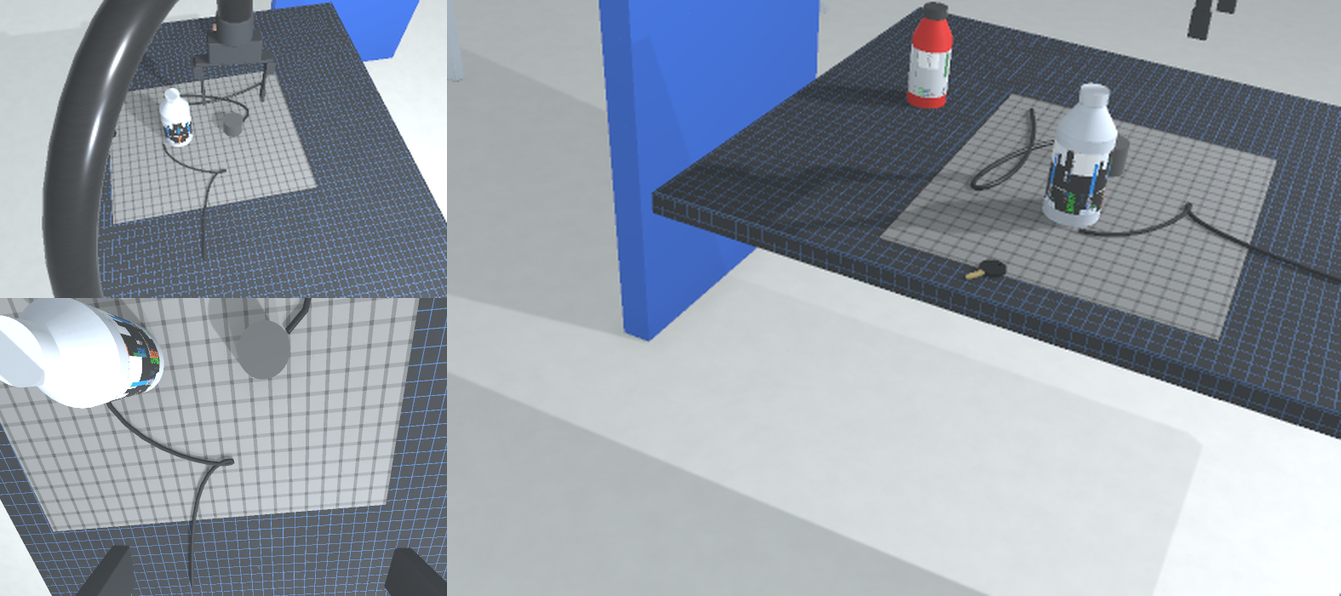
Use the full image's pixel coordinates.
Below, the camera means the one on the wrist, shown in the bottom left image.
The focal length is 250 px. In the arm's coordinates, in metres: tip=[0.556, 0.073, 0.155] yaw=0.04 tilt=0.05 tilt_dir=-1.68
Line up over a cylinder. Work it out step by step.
Cylinder: at (263, 349)
Spot straight below the gripper: (247, 435)
Error right in the picture ~ 0.010 m
Error up in the picture ~ 0.084 m
Picture right, in the arm's axes = (cos(yaw), sin(yaw)) = (cos(0.04), sin(0.04)) = (0.999, 0.040)
Picture up, in the arm's axes = (-sin(yaw), cos(yaw)) = (-0.040, 0.999)
Move = error right * picture right + error up * picture up = 0.010 * (0.999, 0.040) + 0.084 * (-0.040, 0.999) = (0.007, 0.084) m
Goal = tip + move = (0.556, 0.073) + (0.007, 0.084) = (0.563, 0.157) m
Length of the move = sqrt(0.007**2 + 0.084**2) = 0.084 m
Lined up before the move (within 0.02 m)? 0.084 >= 0.02, so no
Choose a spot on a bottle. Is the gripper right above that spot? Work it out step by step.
Bottle: at (77, 353)
Spot straight below the gripper: (247, 435)
Error right in the picture ~ -0.098 m
Error up in the picture ~ 0.076 m
Picture right, in the arm's axes = (cos(yaw), sin(yaw)) = (cos(0.04), sin(0.04)) = (0.999, 0.040)
Picture up, in the arm's axes = (-sin(yaw), cos(yaw)) = (-0.040, 0.999)
Move = error right * picture right + error up * picture up = -0.098 * (0.999, 0.040) + 0.076 * (-0.040, 0.999) = (-0.101, 0.072) m
Goal = tip + move = (0.556, 0.073) + (-0.101, 0.072) = (0.455, 0.145) m
Length of the move = sqrt((-0.101)**2 + 0.072**2) = 0.124 m
Lined up (within 0.02 m)? 0.124 >= 0.02, so no
